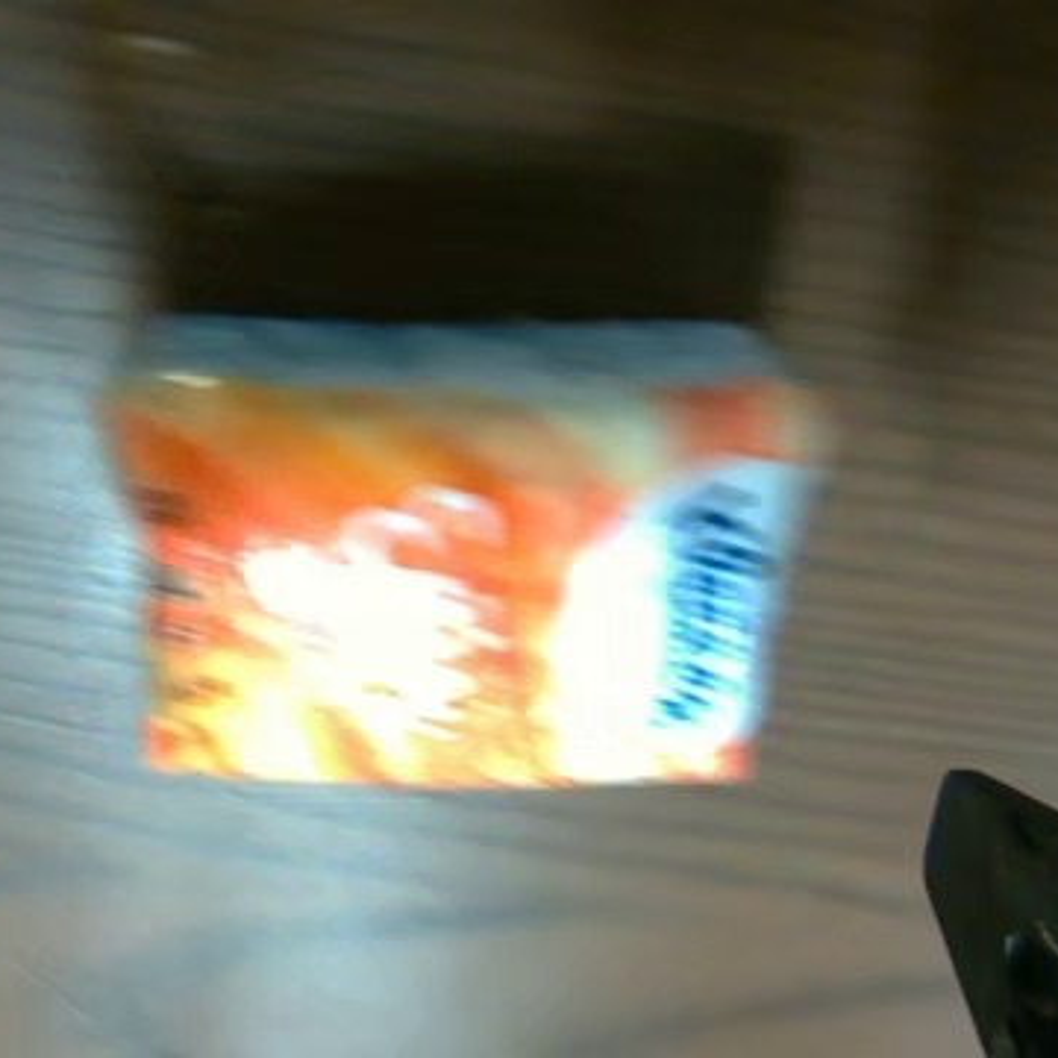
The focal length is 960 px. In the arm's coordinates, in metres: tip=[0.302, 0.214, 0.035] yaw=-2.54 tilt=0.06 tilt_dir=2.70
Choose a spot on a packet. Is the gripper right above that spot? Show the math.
Packet: pixel (468, 512)
Spot straight below the gripper: (418, 764)
Gap right in the image ≈ 0.005 m
Gap up in the image ≈ 0.033 m
Image right, in the arm's axes = (cos(yaw), sin(yaw)) = (cos(-2.54), sin(-2.54)) = (-0.824, -0.566)
Image up, in the arm's axes = (-sin(yaw), cos(yaw)) = (0.566, -0.824)
Move = gap right · image right + gap up · image up = 0.005 · (-0.824, -0.566) + 0.033 · (0.566, -0.824) = (0.015, -0.030) m
Target = tip + move = (0.302, 0.214) + (0.015, -0.030) = (0.317, 0.184) m
Distance to move = √(0.015² + (-0.030)²) = 0.034 m
Lined up (within 0.02 m)? 0.034 ≥ 0.02, so no
